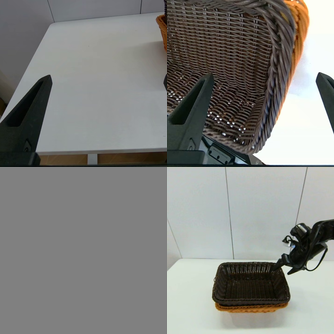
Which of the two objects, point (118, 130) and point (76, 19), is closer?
point (118, 130)

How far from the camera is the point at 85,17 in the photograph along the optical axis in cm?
68.2

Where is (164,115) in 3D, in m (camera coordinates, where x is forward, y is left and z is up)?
(0.298, -0.172, -0.069)

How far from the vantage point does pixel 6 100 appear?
1236 mm

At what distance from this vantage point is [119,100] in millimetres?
347

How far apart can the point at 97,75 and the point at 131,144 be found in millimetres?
206

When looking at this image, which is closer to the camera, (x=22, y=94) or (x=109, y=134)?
(x=109, y=134)

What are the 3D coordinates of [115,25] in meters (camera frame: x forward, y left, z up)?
(0.607, -0.132, 0.239)

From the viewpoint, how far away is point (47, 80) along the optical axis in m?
0.112

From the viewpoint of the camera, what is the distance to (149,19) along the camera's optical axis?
0.600 meters

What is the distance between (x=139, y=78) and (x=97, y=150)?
0.696 feet

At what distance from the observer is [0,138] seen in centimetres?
7.1

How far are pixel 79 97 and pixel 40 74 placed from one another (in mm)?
158

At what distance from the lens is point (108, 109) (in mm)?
334

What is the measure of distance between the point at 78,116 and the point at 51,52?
0.922 feet

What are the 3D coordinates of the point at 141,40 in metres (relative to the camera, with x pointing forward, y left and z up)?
(0.507, -0.205, 0.153)

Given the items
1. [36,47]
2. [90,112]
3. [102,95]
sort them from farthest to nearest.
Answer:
[36,47], [102,95], [90,112]

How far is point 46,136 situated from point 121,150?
0.153m

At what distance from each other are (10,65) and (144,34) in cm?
75.5

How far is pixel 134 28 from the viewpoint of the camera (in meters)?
0.568

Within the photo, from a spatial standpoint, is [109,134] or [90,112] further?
[90,112]

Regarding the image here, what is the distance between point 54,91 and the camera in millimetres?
400

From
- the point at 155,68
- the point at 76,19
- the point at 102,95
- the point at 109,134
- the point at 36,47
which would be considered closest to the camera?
the point at 109,134
